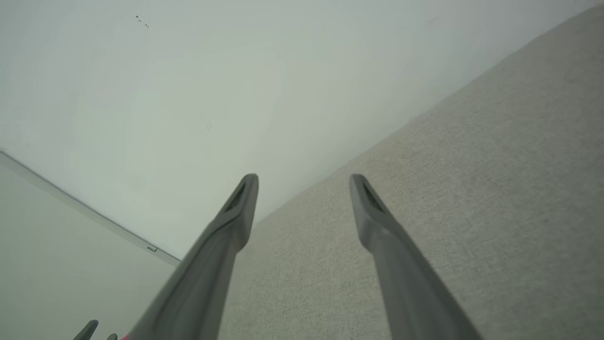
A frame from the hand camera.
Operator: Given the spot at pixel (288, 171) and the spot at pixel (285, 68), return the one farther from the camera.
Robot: the spot at pixel (288, 171)
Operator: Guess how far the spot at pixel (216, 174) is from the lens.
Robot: 28.3 inches
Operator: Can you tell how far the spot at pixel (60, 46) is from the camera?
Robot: 21.9 inches
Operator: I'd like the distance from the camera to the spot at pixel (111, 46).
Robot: 21.6 inches
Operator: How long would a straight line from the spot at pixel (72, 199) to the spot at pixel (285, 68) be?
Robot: 38.1 inches
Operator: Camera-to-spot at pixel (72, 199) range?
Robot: 33.4 inches
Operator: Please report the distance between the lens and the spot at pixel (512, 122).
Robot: 9.4 inches
